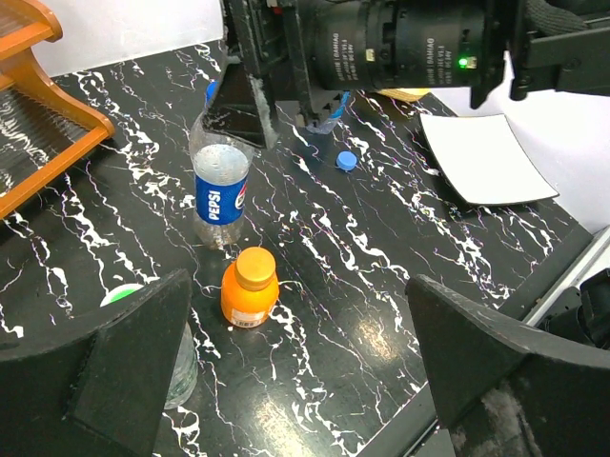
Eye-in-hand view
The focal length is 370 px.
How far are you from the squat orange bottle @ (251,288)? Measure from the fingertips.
~22.8cm.
